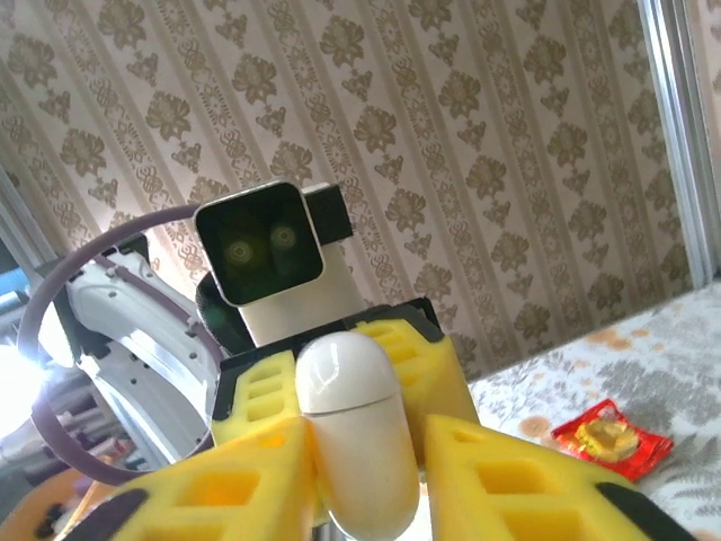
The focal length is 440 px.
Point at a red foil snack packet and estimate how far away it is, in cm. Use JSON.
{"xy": [599, 436], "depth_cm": 49.7}
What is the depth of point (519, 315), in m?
0.784
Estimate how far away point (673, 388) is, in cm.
54.2
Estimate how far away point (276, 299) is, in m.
0.180
